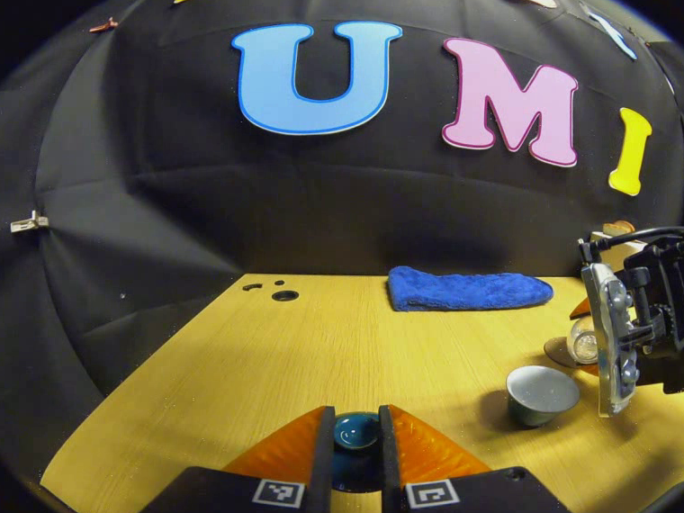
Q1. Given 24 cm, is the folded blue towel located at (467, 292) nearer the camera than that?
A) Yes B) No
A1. B

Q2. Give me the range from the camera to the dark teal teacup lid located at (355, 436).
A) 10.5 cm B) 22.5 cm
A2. A

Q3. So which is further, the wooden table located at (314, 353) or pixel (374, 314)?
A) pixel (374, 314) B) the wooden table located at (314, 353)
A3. A

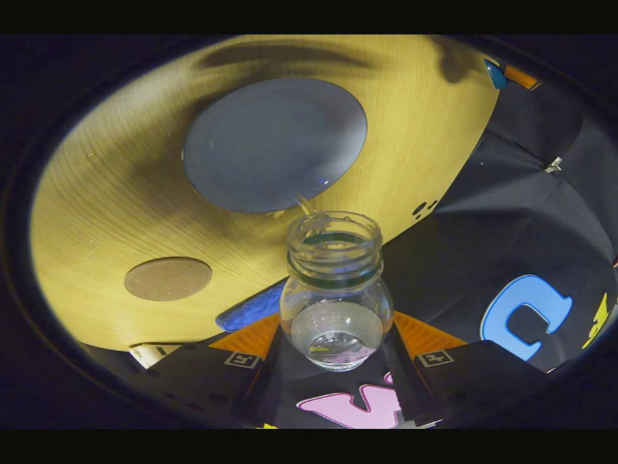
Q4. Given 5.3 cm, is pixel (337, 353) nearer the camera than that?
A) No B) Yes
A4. A

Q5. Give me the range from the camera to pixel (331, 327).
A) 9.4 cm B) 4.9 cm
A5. A

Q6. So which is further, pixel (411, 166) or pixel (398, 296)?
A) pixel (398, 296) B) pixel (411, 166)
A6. A

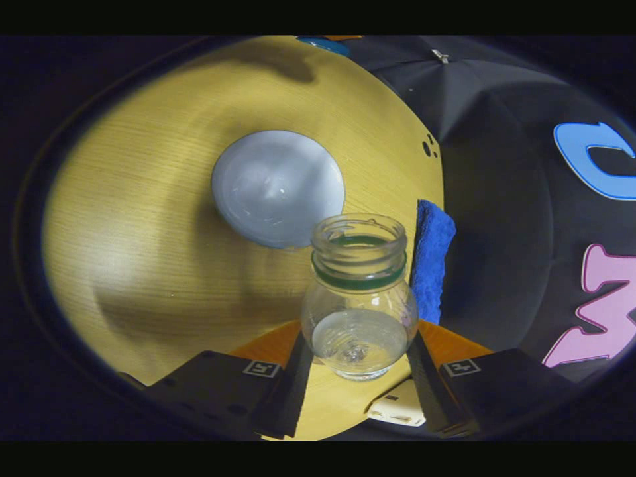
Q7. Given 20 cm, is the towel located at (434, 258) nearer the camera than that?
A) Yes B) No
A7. B

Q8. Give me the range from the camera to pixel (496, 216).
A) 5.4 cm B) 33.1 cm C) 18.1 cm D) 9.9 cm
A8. B

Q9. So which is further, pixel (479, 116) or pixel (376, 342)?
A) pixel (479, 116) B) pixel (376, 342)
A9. A

